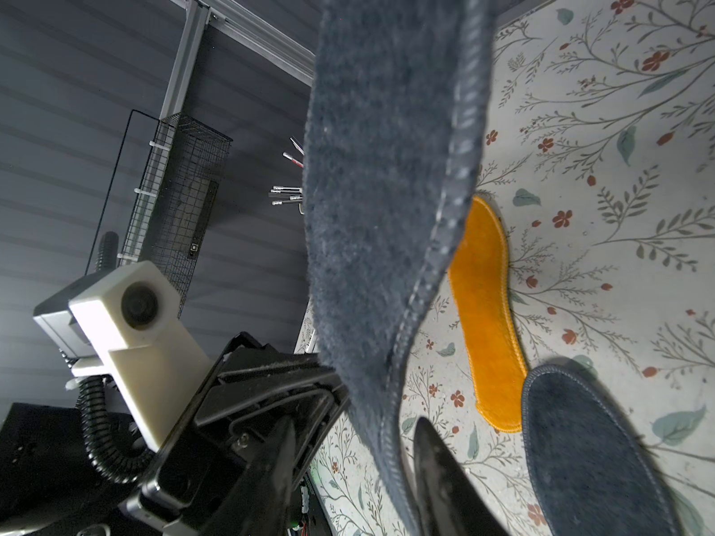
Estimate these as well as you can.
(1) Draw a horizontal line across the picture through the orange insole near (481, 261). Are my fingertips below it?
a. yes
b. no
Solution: a
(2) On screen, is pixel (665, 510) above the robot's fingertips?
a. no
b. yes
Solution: a
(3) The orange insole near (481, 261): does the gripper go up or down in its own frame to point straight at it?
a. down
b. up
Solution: a
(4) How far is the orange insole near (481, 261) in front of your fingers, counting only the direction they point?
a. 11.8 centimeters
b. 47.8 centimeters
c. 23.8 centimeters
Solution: c
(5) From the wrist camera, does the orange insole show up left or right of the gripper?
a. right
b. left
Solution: a
